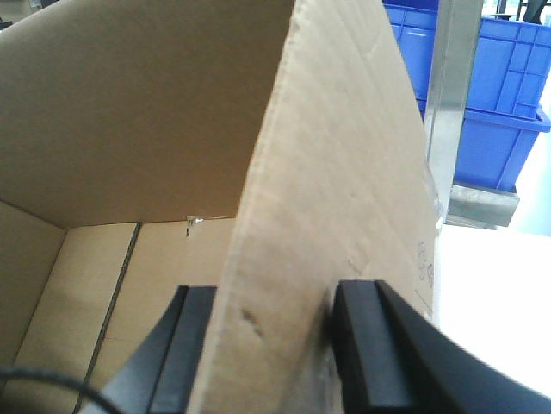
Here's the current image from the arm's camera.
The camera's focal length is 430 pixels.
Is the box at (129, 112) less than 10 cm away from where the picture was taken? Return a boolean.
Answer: False
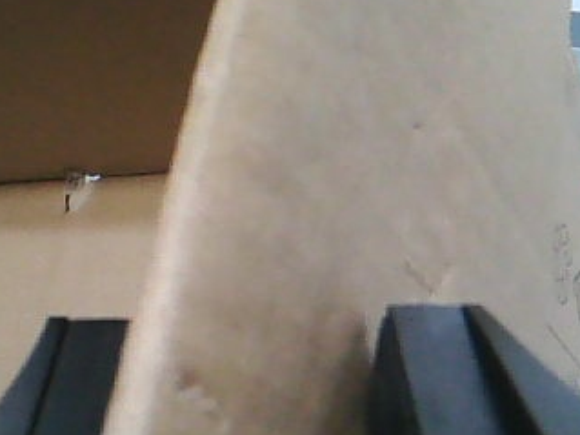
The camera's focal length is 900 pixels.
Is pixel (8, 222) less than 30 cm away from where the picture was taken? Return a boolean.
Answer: False
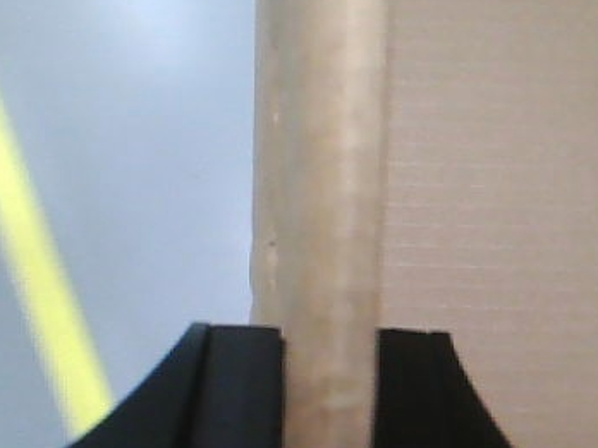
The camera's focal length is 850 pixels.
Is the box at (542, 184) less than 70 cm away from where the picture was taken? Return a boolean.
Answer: True
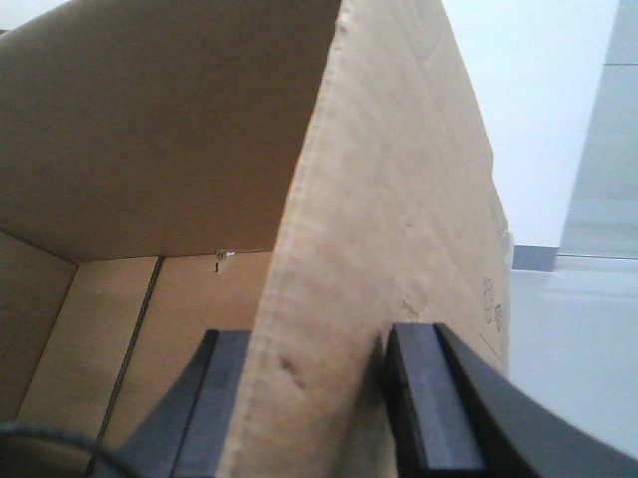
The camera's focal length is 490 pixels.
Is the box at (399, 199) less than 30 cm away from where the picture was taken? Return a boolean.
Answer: True
